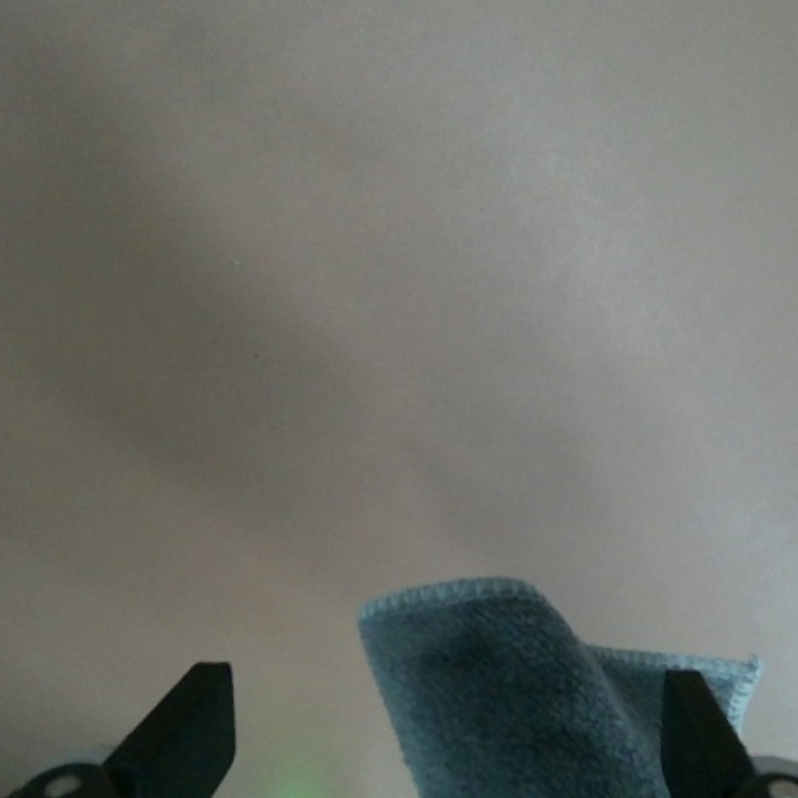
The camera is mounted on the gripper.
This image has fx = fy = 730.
Q: Range to the towel @ (516, 727)?
A: 18 centimetres
Q: Does the end effector need a leftward or rightward shift to align with the towel @ (516, 727)?
A: right
Q: What is the vertical displacement of the towel @ (516, 727) from the gripper axis in the gripper frame?
A: down: 1 centimetre
